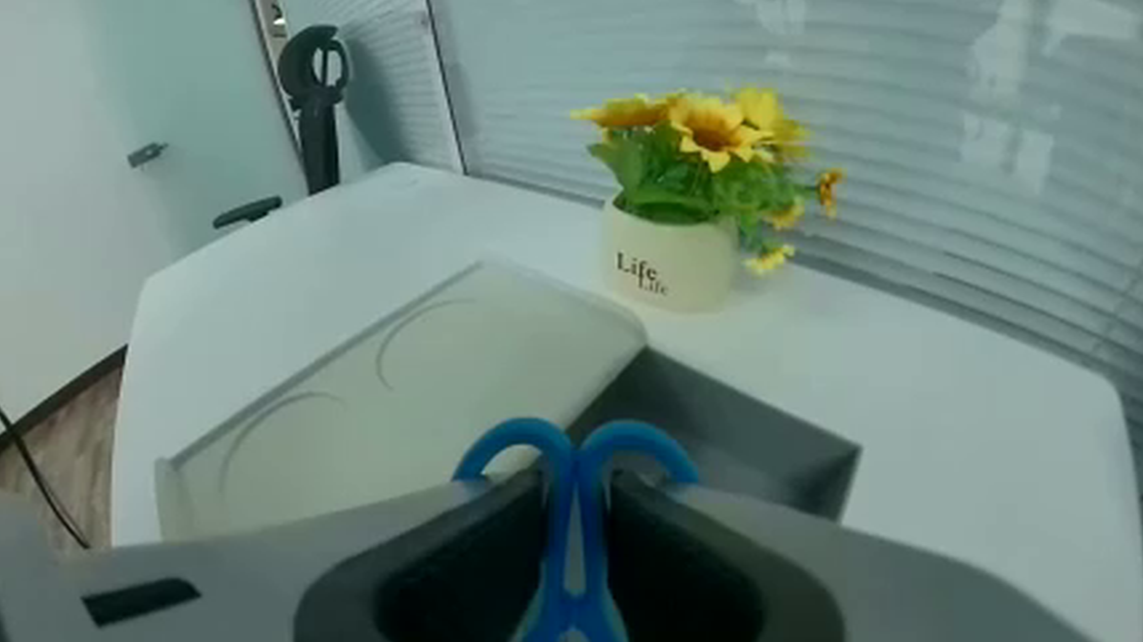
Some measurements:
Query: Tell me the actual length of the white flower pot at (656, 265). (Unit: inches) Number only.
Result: 4.3
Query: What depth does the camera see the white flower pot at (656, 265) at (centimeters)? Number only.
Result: 30.6
